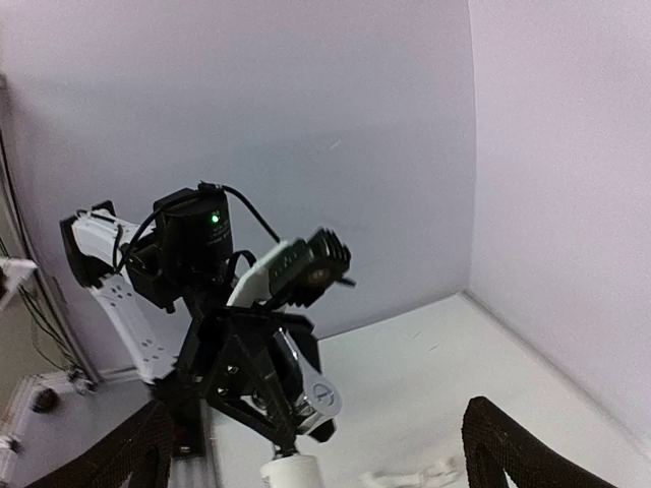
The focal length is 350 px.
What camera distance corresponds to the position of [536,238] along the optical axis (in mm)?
690

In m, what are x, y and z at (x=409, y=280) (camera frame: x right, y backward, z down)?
(0.233, -0.874, 0.090)

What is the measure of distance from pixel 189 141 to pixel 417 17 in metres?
0.548

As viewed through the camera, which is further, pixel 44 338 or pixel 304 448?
pixel 44 338

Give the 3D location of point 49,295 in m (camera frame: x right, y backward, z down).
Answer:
(-0.581, -0.599, 0.109)

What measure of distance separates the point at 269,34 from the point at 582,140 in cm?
62.0

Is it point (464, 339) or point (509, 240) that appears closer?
point (464, 339)

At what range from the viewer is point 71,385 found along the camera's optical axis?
72.1cm

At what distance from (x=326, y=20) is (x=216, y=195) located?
0.515 metres

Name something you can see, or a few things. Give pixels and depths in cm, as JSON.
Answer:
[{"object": "held faucet", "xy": [328, 391], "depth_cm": 20.1}]

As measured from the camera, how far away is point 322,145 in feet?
2.262

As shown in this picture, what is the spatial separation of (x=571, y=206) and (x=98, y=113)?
3.049 ft

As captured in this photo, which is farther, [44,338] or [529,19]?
[44,338]

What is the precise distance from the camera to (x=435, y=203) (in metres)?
0.821

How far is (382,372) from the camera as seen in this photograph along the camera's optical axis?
69.9cm

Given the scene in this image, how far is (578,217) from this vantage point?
0.561m

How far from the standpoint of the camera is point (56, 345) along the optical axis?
72.4 cm

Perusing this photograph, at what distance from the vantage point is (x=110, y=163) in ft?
1.885
